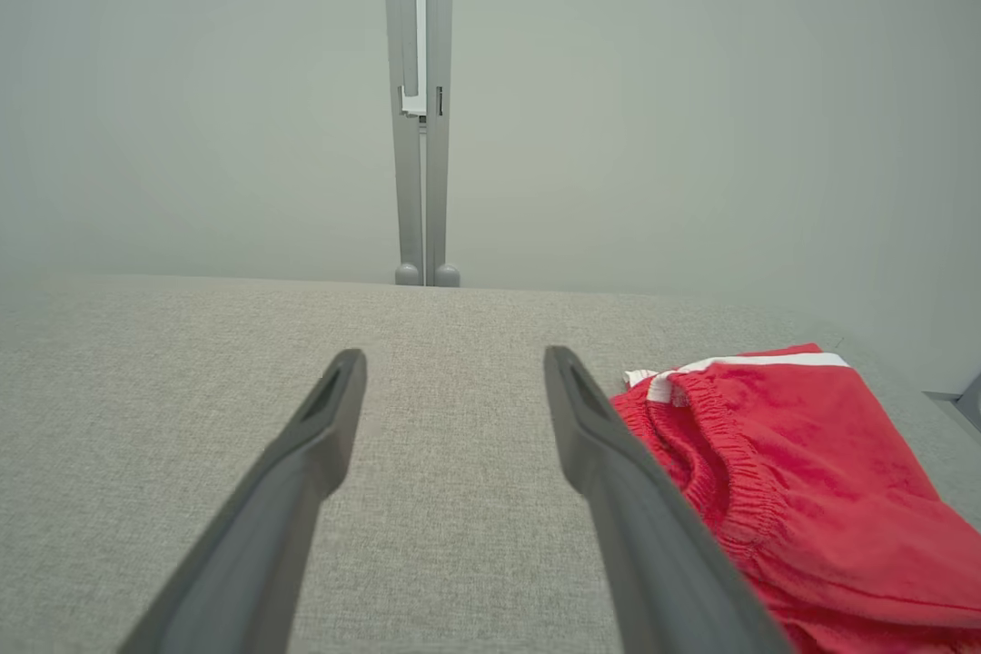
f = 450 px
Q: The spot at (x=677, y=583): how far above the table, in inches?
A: 6.2 inches
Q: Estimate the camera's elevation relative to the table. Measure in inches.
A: 8.6 inches
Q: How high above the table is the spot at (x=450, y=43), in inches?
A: 7.4 inches
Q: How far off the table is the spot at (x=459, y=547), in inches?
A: 0.0 inches
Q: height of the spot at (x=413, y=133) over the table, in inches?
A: 3.0 inches
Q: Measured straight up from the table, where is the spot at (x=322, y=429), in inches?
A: 6.1 inches
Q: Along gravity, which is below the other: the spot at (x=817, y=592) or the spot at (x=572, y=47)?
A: the spot at (x=817, y=592)
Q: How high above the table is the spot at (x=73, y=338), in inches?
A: 0.0 inches
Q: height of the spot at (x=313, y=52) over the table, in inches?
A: 6.9 inches
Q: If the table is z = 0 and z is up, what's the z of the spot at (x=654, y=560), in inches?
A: 6.2 inches
